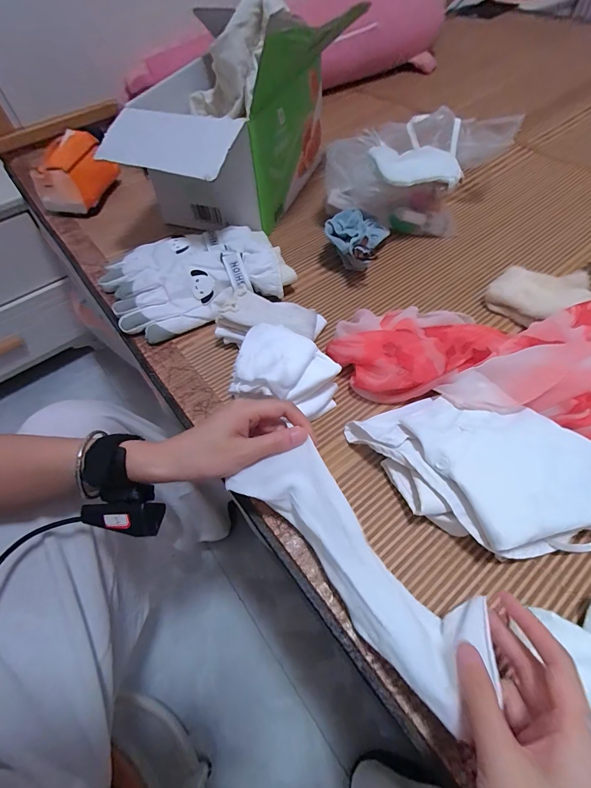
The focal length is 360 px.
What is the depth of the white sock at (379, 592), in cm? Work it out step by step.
Edges: (277, 455), (500, 700)
Real span ~ 27.3 cm
Apparent span = sqrt((500 - 277)**2 + (700 - 455)**2) = 331 px
Depth = focal length * real span / apparent span = 360 * 27.3 / 331 = 29.7 cm
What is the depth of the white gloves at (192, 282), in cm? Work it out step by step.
Edges: (112, 308), (278, 247)
Real span ~ 26.8 cm
Apparent span = sqrt((278 - 112)**2 + (308 - 247)**2) = 177 px
Depth = focal length * real span / apparent span = 360 * 26.8 / 177 = 54.5 cm
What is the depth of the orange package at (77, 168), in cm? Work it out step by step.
Edges: (36, 192), (99, 141)
Real span ~ 15.8 cm
Apparent span = sqrt((99 - 36)**2 + (192 - 141)**2) = 81 px
Depth = focal length * real span / apparent span = 360 * 15.8 / 81 = 70.2 cm
